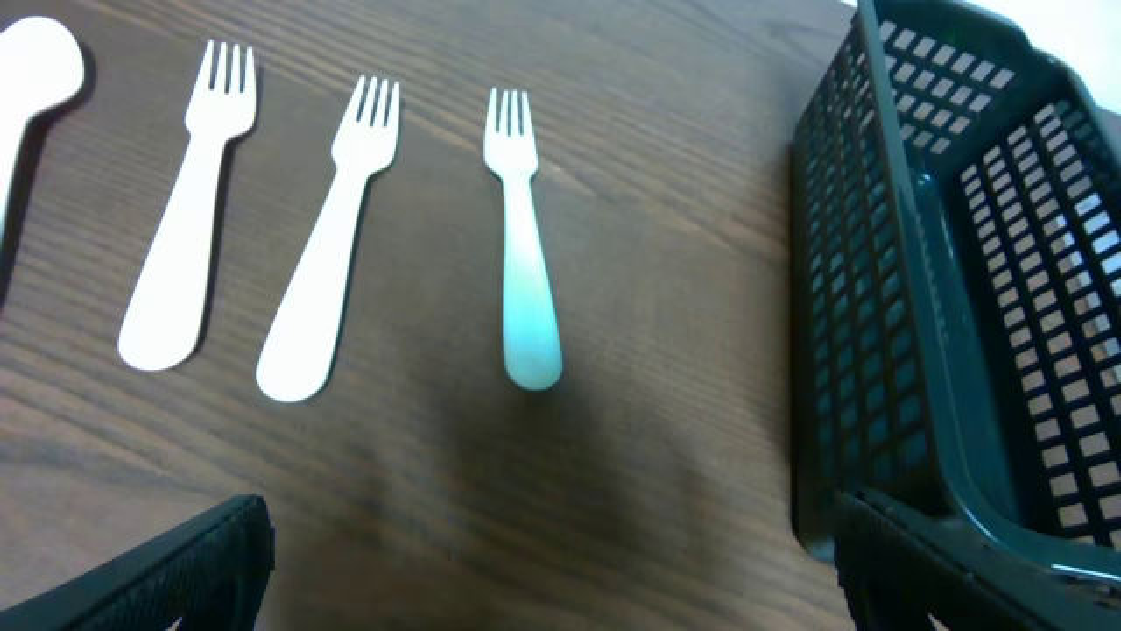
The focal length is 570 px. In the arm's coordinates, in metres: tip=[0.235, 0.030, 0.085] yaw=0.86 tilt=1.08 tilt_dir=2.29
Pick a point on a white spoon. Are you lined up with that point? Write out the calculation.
White spoon: at (41, 53)
Spot straight below the gripper: (477, 603)
Offset right in the picture: about -0.202 m
Offset up in the picture: about 0.196 m
Picture right, in the arm's axes = (cos(yaw), sin(yaw)) = (cos(0.86), sin(0.86)) = (0.652, 0.758)
Picture up, in the arm's axes = (-sin(yaw), cos(yaw)) = (-0.758, 0.652)
Move = offset right * picture right + offset up * picture up = -0.202 * (0.652, 0.758) + 0.196 * (-0.758, 0.652) = (-0.280, -0.025) m
New position = tip + move = (0.235, 0.030) + (-0.280, -0.025) = (-0.045, 0.005) m
Length of the move = sqrt((-0.280)^2 + (-0.025)^2) = 0.281 m
Lined up (within 0.02 m)? 0.281 >= 0.02, so no
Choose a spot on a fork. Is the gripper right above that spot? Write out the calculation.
Fork: at (162, 325)
Spot straight below the gripper: (477, 603)
Offset right in the picture: about -0.116 m
Offset up in the picture: about 0.080 m
Picture right, in the arm's axes = (cos(yaw), sin(yaw)) = (cos(0.86), sin(0.86)) = (0.652, 0.758)
Picture up, in the arm's axes = (-sin(yaw), cos(yaw)) = (-0.758, 0.652)
Move = offset right * picture right + offset up * picture up = -0.116 * (0.652, 0.758) + 0.080 * (-0.758, 0.652) = (-0.136, -0.036) m
New position = tip + move = (0.235, 0.030) + (-0.136, -0.036) = (0.099, -0.006) m
Length of the move = sqrt((-0.136)^2 + (-0.036)^2) = 0.141 m
Lined up (within 0.02 m)? 0.141 >= 0.02, so no
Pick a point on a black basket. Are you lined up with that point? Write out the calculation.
Black basket: at (955, 262)
Spot straight below the gripper: (477, 603)
Offset right in the picture: about 0.247 m
Offset up in the picture: about 0.178 m
Picture right, in the arm's axes = (cos(yaw), sin(yaw)) = (cos(0.86), sin(0.86)) = (0.652, 0.758)
Picture up, in the arm's axes = (-sin(yaw), cos(yaw)) = (-0.758, 0.652)
Move = offset right * picture right + offset up * picture up = 0.247 * (0.652, 0.758) + 0.178 * (-0.758, 0.652) = (0.026, 0.303) m
New position = tip + move = (0.235, 0.030) + (0.026, 0.303) = (0.261, 0.333) m
Length of the move = sqrt(0.026^2 + 0.303^2) = 0.304 m
Lined up (within 0.02 m)? 0.304 >= 0.02, so no
